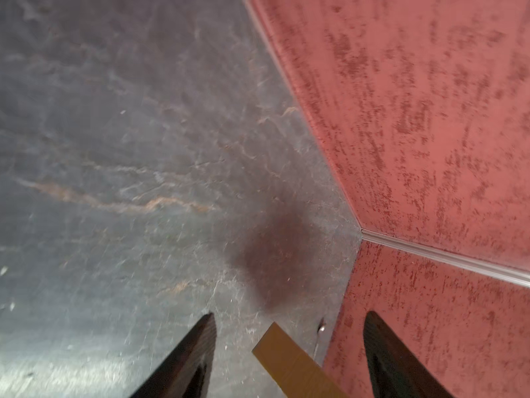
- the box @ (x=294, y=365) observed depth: 0.25 m.
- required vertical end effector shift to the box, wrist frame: Down 0.18 m.
